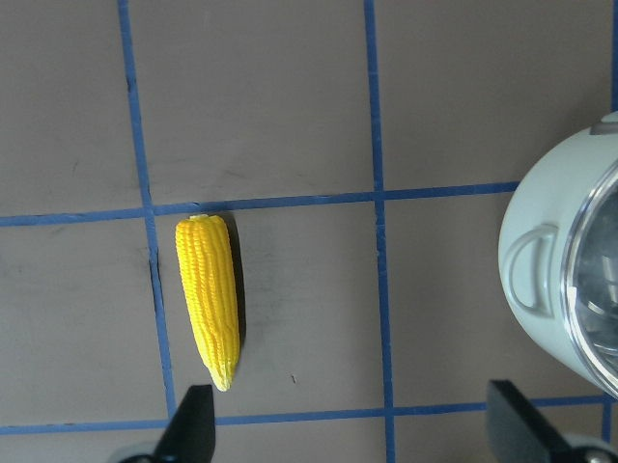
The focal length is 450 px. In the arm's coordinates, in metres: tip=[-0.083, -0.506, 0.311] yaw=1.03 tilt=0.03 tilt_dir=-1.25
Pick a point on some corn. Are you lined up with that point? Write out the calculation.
Corn: pixel (203, 240)
Where the gripper would land: (330, 248)
Error right in the picture ≈ -0.121 m
Error up in the picture ≈ 0.016 m
Picture right, in the arm's axes = (cos(yaw), sin(yaw)) = (cos(1.03), sin(1.03)) = (0.515, 0.857)
Picture up, in the arm's axes = (-sin(yaw), cos(yaw)) = (-0.857, 0.515)
Move = error right × picture right + error up × picture up = -0.121 × (0.515, 0.857) + 0.016 × (-0.857, 0.515) = (-0.076, -0.095) m
Target = tip + move = (-0.083, -0.506) + (-0.076, -0.095) = (-0.159, -0.601) m
Length of the move = √((-0.076)² + (-0.095)²) = 0.122 m
Lined up (within 0.02 m)? 0.122 ≥ 0.02, so no
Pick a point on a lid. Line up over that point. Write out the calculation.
Lid: pixel (591, 256)
Where the gripper would land: (330, 248)
Error right in the picture ≈ 0.232 m
Error up in the picture ≈ 0.004 m
Picture right, in the arm's axes = (cos(yaw), sin(yaw)) = (cos(1.03), sin(1.03)) = (0.515, 0.857)
Picture up, in the arm's axes = (-sin(yaw), cos(yaw)) = (-0.857, 0.515)
Move = error right × picture right + error up × picture up = 0.232 × (0.515, 0.857) + 0.004 × (-0.857, 0.515) = (0.116, 0.201) m
Target = tip + move = (-0.083, -0.506) + (0.116, 0.201) = (0.033, -0.305) m
Length of the move = √(0.116² + 0.201²) = 0.232 m
Lined up before the move (within 0.02 m)? 0.232 ≥ 0.02, so no
